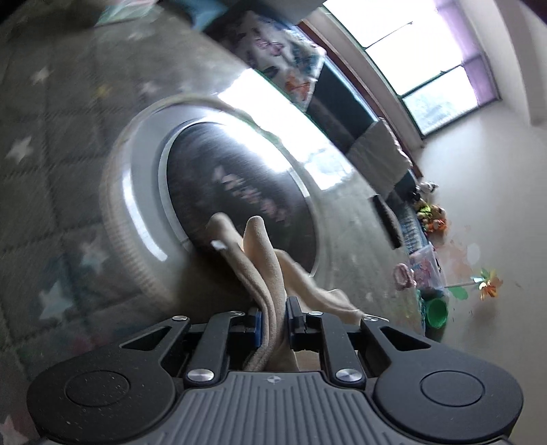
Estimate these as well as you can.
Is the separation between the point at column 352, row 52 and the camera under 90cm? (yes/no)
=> No.
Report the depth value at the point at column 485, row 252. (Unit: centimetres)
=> 160.5cm.
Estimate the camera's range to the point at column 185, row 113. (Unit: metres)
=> 0.262m.
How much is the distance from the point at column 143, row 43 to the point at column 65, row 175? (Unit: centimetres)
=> 26.0cm.
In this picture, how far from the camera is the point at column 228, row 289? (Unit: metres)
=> 0.213m.
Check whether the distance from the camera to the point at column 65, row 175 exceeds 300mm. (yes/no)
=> No.
